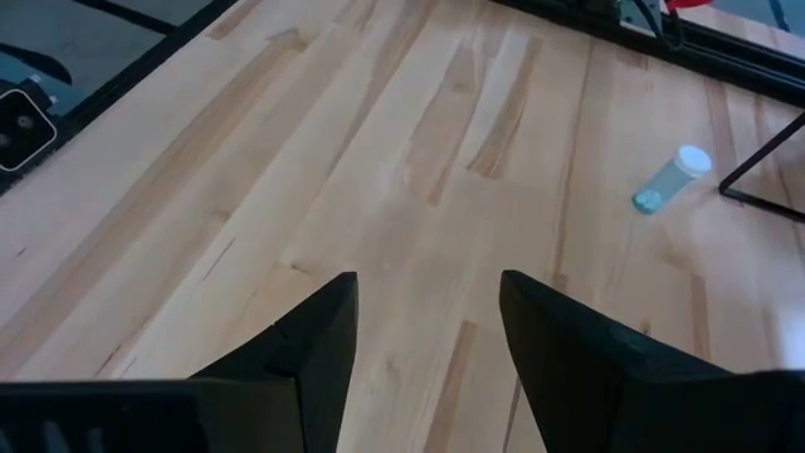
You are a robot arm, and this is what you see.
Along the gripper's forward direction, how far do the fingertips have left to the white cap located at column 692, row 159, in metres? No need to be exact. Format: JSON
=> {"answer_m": 0.21}
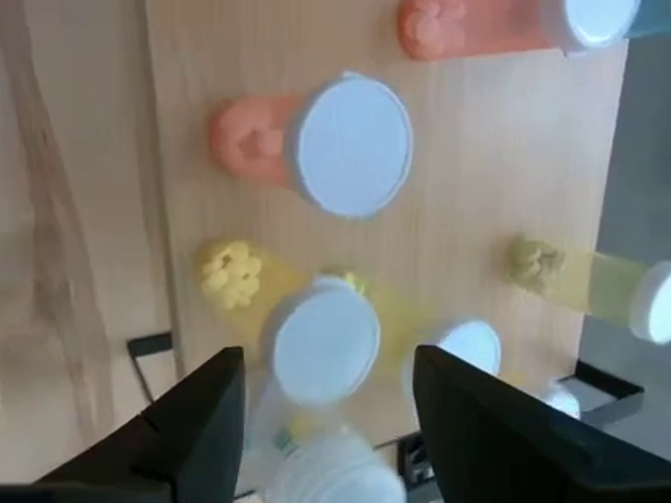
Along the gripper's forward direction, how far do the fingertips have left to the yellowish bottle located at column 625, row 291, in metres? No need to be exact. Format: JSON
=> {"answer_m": 0.07}
